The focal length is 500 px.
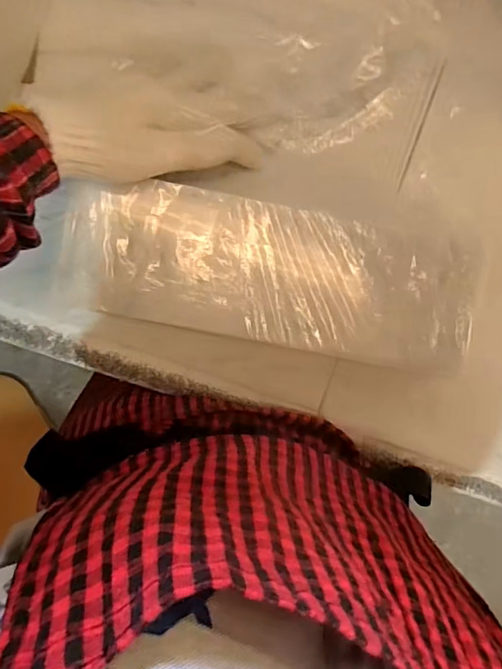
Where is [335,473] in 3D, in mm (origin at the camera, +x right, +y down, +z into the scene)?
(52, 85, 307)

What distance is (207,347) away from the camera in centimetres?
39.6

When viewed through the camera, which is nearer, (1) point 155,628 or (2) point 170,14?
(1) point 155,628

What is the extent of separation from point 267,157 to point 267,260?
94 mm

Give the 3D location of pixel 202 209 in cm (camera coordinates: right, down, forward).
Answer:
(-3.5, -8.9, 35.6)

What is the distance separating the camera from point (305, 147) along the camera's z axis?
0.40 metres

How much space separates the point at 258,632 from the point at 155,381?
0.26 m

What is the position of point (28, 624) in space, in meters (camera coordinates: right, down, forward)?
(-0.071, 0.093, 0.159)

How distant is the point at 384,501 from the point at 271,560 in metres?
0.16

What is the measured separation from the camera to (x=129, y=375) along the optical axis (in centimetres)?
41.6

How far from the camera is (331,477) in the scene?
29.7 centimetres

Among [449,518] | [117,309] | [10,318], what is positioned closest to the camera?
[117,309]

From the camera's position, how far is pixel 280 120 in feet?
1.29

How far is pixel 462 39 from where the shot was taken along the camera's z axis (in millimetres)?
394

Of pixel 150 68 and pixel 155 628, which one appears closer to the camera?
pixel 155 628

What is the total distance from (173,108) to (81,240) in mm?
111

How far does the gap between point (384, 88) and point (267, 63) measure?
94 millimetres

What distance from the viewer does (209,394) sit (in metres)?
0.41

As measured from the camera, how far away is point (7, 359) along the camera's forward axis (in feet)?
4.04

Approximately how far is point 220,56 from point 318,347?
9.33 inches

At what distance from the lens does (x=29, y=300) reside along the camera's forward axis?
0.40 metres

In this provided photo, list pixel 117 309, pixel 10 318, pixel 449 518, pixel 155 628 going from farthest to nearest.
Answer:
pixel 449 518 > pixel 10 318 > pixel 117 309 > pixel 155 628

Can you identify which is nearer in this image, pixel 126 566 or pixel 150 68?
pixel 126 566
